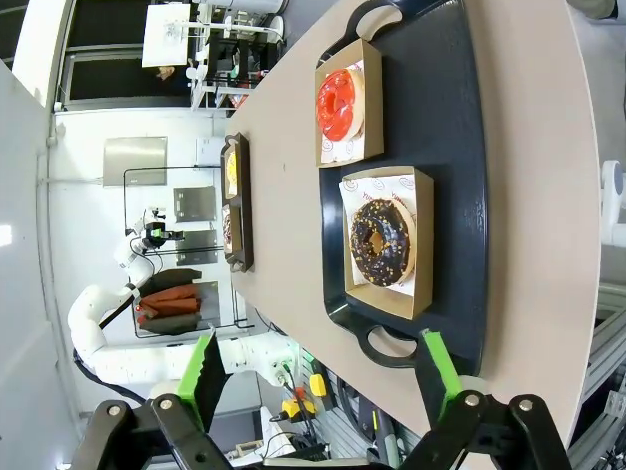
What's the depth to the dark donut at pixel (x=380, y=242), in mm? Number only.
384
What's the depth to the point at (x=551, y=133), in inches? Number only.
8.9
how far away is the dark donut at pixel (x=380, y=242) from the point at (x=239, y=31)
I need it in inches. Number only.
140.1
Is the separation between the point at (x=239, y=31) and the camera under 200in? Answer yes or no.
yes
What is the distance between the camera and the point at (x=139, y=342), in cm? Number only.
407.4
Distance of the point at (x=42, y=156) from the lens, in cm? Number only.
360.0
